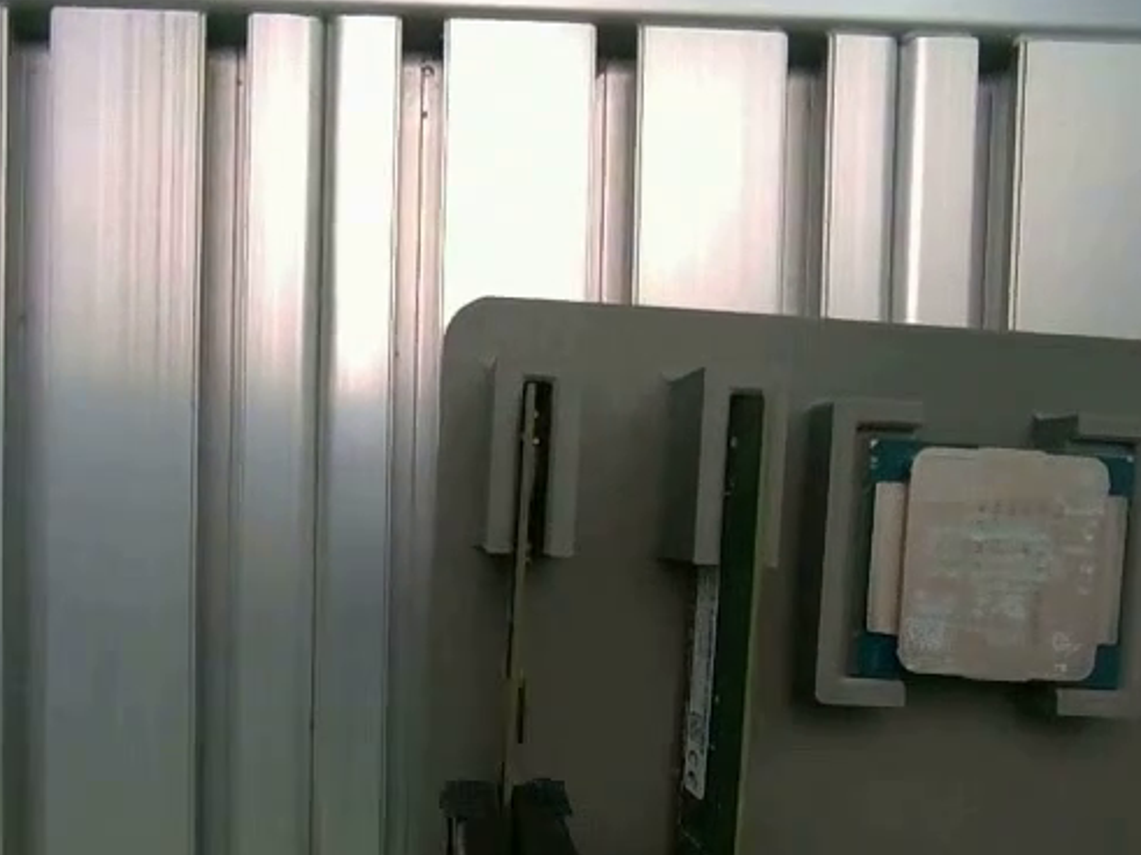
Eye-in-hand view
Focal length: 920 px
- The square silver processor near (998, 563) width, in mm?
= 43
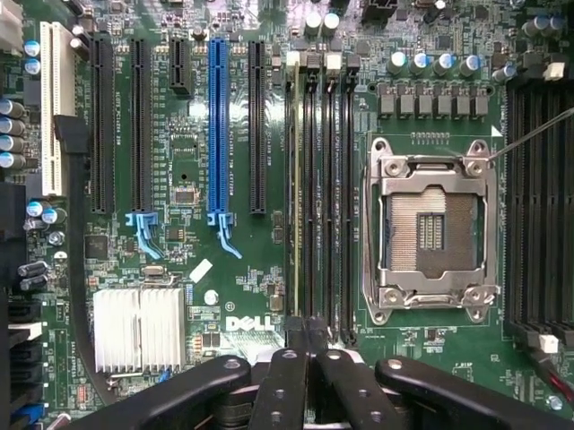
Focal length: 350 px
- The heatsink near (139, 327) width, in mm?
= 44
